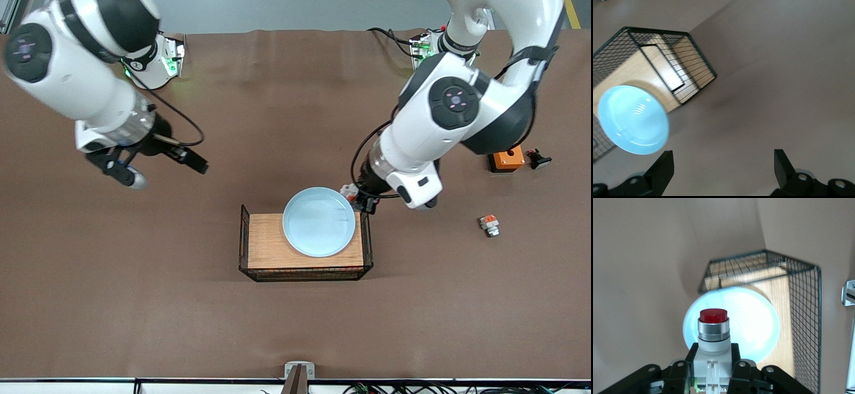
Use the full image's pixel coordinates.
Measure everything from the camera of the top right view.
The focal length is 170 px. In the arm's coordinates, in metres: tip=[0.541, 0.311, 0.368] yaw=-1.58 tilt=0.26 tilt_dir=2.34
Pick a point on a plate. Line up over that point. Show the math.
Plate: pixel (633, 119)
Going straight down, the gripper lands at: (753, 74)
Offset right in the image: about -0.283 m
Offset up in the image: about -0.085 m
Image right, in the arm's axes = (cos(yaw), sin(yaw)) = (cos(-1.58), sin(-1.58)) = (-0.009, -1.000)
Image up, in the arm's axes = (-sin(yaw), cos(yaw)) = (1.000, -0.009)
Move = offset right * image right + offset up * image up = -0.283 * (-0.009, -1.000) + (-0.085) * (1.000, -0.009) = (-0.082, 0.284) m
New position = tip + move = (0.541, 0.311) + (-0.082, 0.284) = (0.459, 0.595) m
Distance to move = sqrt((-0.082)^2 + 0.284^2) = 0.296 m
Lined up before the move (within 0.02 m)? 0.296 >= 0.02, so no
